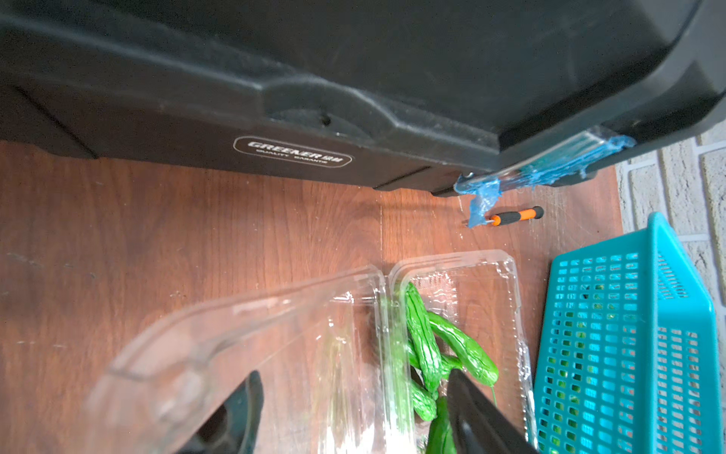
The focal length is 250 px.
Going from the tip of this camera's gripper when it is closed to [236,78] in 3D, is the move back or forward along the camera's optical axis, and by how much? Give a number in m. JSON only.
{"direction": "back", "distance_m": 0.031}

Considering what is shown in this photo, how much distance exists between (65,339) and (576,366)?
0.407m

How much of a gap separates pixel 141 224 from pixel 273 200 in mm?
72

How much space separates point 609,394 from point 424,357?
18.2cm

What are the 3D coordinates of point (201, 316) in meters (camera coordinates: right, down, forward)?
(-0.092, 0.047, 0.149)

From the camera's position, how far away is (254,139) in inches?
4.35

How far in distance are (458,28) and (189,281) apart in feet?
0.546

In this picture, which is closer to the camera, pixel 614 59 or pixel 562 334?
pixel 614 59

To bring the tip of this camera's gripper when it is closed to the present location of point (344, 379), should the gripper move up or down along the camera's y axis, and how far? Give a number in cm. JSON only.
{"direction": "down", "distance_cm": 5.2}

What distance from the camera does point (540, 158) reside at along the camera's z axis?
0.406 feet

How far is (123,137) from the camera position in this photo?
10.8 cm

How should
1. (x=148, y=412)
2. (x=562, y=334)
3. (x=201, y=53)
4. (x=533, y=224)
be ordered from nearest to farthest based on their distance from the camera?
(x=201, y=53) → (x=148, y=412) → (x=562, y=334) → (x=533, y=224)

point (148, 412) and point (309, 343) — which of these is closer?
point (148, 412)

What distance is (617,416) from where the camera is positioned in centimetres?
21.9

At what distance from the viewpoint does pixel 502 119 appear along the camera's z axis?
0.103 meters

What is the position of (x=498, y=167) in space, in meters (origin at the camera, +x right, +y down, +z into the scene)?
(0.071, -0.030, 0.129)

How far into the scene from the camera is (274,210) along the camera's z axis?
174 millimetres

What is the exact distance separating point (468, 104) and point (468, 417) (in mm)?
96

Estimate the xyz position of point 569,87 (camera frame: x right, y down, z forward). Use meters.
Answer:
(0.072, -0.046, 0.087)

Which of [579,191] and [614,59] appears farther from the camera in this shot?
[579,191]

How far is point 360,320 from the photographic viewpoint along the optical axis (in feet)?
0.654

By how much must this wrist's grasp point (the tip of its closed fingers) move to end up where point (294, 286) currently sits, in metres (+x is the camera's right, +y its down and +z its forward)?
(-0.045, -0.014, 0.081)

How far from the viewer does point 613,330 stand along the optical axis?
0.250 metres

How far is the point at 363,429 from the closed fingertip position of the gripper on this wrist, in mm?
130

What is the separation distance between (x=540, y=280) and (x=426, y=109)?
0.335 metres

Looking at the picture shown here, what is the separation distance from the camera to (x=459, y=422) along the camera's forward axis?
0.264 ft

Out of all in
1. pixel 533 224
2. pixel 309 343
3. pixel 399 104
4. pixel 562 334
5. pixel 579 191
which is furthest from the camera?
pixel 579 191
